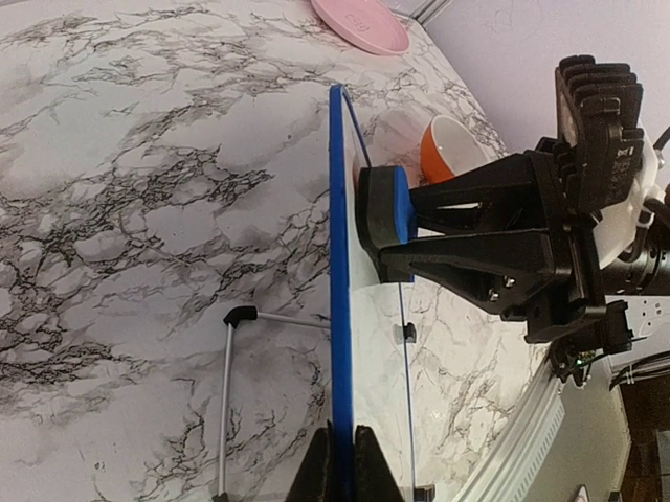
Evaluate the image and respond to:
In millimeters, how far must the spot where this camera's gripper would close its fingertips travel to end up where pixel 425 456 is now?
267

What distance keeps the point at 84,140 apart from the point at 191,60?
14.9 cm

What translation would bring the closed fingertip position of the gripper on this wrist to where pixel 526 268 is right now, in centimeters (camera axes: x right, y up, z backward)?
(7.7, 4.9, -4.2)

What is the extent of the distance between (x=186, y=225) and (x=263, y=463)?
19.1cm

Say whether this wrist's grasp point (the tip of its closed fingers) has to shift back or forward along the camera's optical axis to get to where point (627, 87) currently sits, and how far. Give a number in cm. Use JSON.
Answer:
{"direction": "back", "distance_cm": 2.3}

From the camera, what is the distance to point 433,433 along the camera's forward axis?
319 millimetres

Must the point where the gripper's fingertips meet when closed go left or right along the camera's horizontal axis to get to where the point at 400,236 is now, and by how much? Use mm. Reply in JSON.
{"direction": "right", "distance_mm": 24}

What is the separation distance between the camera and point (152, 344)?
0.216 metres

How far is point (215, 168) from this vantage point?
288 millimetres

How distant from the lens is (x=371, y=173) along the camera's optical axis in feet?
0.496

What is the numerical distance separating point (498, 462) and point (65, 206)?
516mm

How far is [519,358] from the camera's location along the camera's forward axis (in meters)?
0.440

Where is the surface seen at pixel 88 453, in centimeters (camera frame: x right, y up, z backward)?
(-16.5, -12.7, -16.5)

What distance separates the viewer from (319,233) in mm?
326

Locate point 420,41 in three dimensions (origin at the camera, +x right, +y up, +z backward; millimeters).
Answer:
(165, 454, -634)

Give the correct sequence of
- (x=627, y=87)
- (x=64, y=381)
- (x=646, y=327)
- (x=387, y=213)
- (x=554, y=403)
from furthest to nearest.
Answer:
(x=554, y=403), (x=646, y=327), (x=64, y=381), (x=387, y=213), (x=627, y=87)

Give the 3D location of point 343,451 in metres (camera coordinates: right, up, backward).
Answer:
(0.001, -0.050, -0.082)

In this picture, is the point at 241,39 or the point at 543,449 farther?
the point at 543,449

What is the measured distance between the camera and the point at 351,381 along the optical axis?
9.8 centimetres

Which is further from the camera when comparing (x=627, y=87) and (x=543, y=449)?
(x=543, y=449)

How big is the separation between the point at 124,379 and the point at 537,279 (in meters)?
0.249

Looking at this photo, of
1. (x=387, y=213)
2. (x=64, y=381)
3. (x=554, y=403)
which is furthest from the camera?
(x=554, y=403)

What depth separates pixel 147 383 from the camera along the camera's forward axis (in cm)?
20.5

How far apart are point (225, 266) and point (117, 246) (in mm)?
86

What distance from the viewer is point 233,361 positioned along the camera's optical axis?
245 millimetres

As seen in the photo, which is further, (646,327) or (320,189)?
(646,327)

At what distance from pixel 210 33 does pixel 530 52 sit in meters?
0.641
